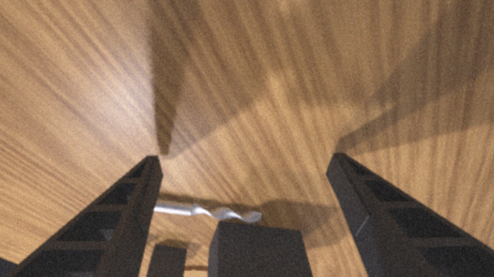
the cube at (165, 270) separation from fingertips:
11.6 cm
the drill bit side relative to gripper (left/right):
left
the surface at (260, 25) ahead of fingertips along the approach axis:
0.5 cm
